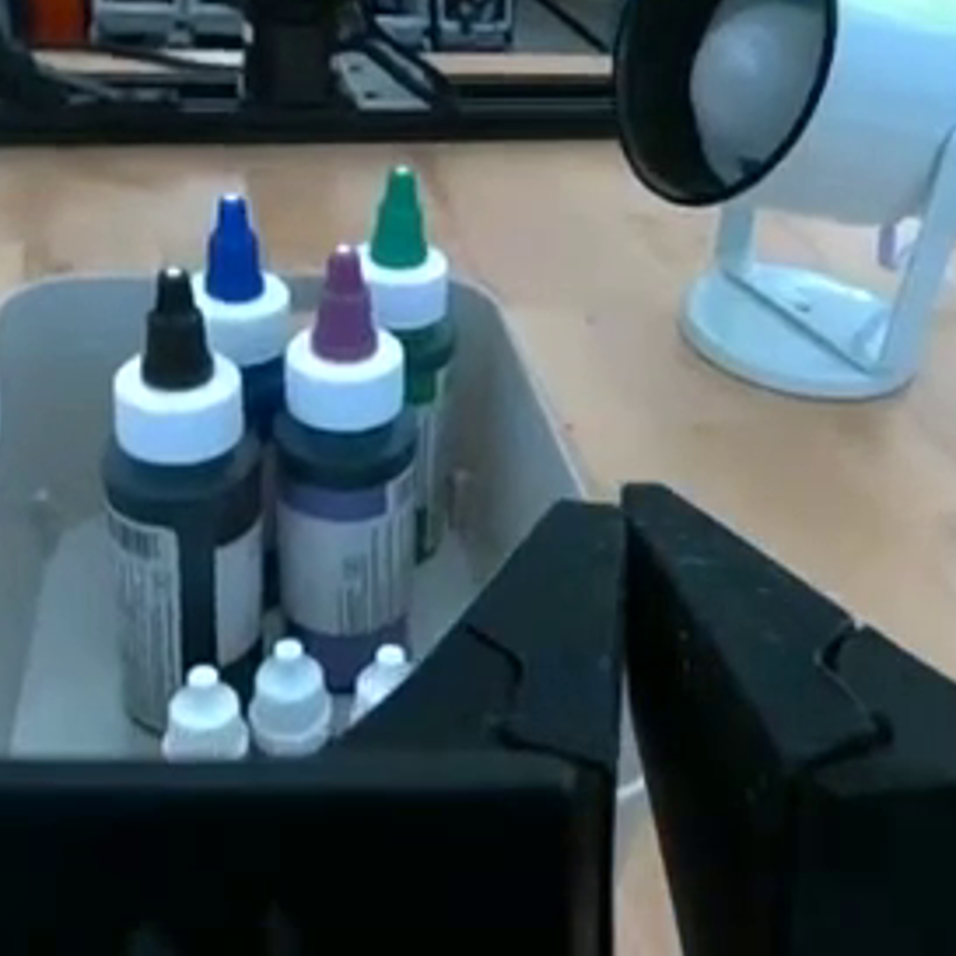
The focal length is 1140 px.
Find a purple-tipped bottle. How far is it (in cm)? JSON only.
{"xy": [344, 432], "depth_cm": 26.0}
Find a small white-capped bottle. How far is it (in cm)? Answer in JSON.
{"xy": [204, 723], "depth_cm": 23.4}
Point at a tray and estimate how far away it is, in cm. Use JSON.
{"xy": [19, 688], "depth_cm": 28.5}
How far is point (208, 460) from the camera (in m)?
0.250
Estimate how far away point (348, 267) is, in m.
0.253
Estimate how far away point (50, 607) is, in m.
0.317
